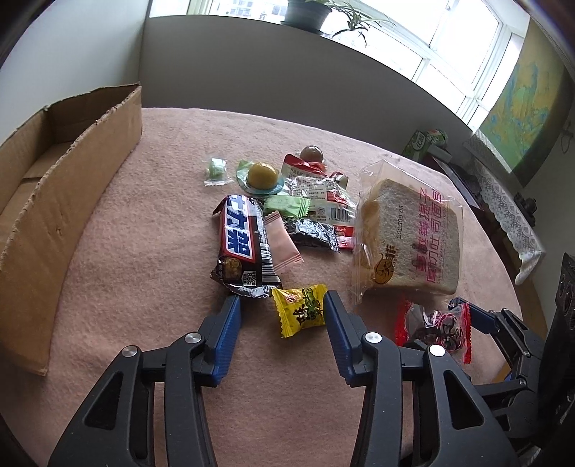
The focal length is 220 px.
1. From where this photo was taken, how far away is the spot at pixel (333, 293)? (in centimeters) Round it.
11 cm.
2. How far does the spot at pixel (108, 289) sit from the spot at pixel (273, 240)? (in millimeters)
112 mm.
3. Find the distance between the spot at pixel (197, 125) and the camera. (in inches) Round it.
9 in.
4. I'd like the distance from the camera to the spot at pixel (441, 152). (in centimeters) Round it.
74 cm.
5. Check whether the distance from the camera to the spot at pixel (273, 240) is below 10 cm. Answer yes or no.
No.
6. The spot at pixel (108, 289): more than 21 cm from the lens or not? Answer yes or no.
No.
